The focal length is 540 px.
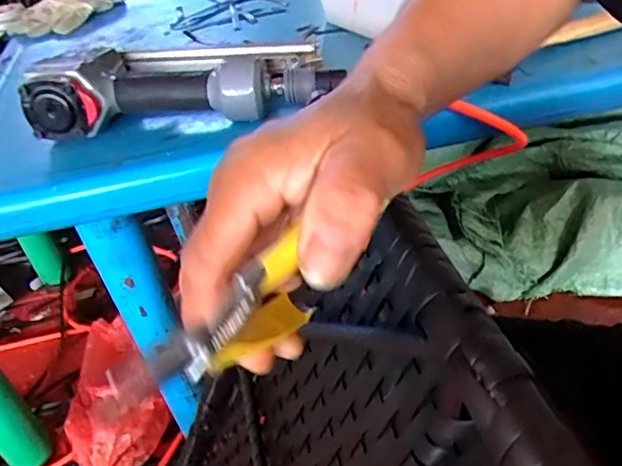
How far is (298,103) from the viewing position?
463 mm

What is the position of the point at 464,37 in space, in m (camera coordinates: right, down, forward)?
(0.069, -0.088, 0.244)

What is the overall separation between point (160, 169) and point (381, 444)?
0.281 metres

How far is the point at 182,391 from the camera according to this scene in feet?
2.259

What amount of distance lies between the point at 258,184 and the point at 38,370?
3.067ft

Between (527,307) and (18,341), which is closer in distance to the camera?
(527,307)

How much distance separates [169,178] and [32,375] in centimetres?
69.3

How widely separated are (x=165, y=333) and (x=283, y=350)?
426mm

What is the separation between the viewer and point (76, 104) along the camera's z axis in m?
0.438

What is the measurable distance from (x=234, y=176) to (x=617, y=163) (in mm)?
909

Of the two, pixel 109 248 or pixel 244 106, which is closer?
pixel 244 106

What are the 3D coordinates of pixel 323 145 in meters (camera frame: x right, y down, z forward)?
(0.004, -0.028, 0.175)

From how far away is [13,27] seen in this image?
2.629 feet

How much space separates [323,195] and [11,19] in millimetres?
837

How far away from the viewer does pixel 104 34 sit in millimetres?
744

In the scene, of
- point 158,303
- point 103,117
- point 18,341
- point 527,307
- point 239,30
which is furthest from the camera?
point 18,341

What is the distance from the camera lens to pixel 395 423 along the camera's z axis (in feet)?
0.759

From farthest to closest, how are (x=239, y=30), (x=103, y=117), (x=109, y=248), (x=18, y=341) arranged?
(x=18, y=341) → (x=239, y=30) → (x=109, y=248) → (x=103, y=117)

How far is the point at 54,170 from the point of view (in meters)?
0.437

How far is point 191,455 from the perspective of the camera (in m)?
0.510

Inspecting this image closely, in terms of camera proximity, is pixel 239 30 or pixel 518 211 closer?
pixel 239 30

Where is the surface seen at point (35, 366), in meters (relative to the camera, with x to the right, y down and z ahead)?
(-0.486, 0.236, 0.955)

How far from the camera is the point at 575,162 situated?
960 millimetres
